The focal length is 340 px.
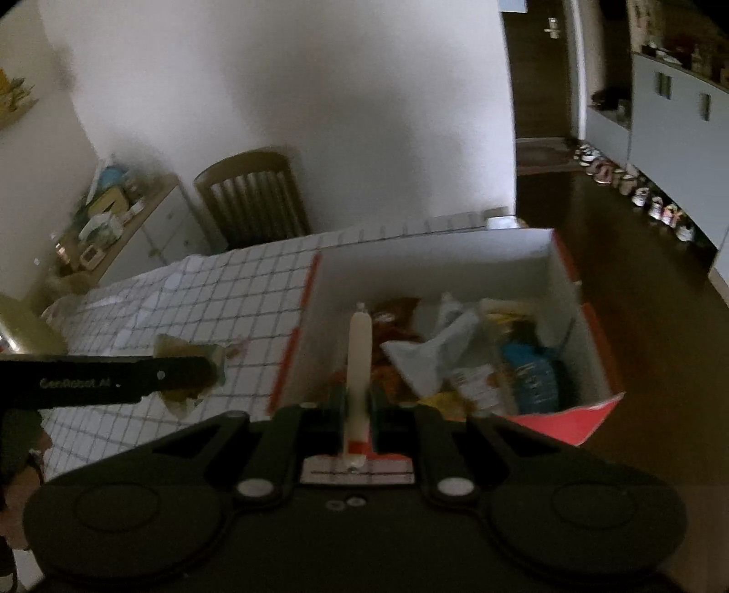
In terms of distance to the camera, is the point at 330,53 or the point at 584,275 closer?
the point at 330,53

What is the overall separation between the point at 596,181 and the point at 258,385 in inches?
98.45

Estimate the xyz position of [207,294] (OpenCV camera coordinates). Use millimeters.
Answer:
(-276, -29, 581)

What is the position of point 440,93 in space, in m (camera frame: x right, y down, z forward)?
(0.269, -0.703, 0.918)

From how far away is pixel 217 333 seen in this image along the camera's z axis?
0.502 metres

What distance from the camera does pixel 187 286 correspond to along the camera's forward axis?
62.1 centimetres

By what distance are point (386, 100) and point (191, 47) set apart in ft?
2.313

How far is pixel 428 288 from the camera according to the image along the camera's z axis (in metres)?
0.410

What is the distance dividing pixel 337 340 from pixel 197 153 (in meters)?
1.091

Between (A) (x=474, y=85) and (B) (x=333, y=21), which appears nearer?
(B) (x=333, y=21)

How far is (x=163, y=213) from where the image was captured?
1.080 meters

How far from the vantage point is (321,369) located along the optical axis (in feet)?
1.228

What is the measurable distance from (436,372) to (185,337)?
1.363 feet

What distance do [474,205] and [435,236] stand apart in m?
0.993

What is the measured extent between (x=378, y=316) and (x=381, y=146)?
910 millimetres

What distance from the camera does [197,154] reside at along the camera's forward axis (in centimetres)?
109.7

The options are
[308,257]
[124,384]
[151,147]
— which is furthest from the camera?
[151,147]

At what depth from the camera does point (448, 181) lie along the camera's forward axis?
1156 millimetres

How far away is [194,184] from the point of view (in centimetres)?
114.1

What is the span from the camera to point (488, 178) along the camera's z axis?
44.60 inches

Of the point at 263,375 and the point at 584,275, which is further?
the point at 584,275

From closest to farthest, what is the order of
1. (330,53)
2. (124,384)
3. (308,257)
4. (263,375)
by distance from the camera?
(124,384) < (263,375) < (308,257) < (330,53)

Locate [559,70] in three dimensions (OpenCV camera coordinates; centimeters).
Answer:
(162.2, -192.2, 184.8)
